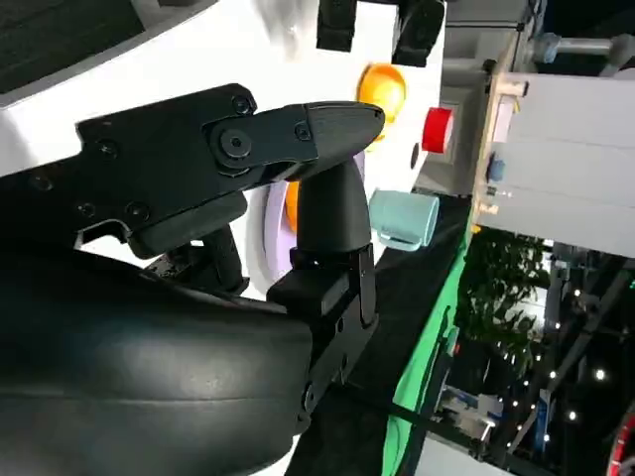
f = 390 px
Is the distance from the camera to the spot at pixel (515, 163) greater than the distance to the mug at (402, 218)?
Yes.

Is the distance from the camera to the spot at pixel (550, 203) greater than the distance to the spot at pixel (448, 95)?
Yes.

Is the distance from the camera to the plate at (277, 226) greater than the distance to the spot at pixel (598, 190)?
No.

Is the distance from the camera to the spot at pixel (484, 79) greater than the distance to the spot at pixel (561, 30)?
No.

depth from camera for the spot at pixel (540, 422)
In this image, the depth of the spot at pixel (540, 422) is roughly 4.49 m.

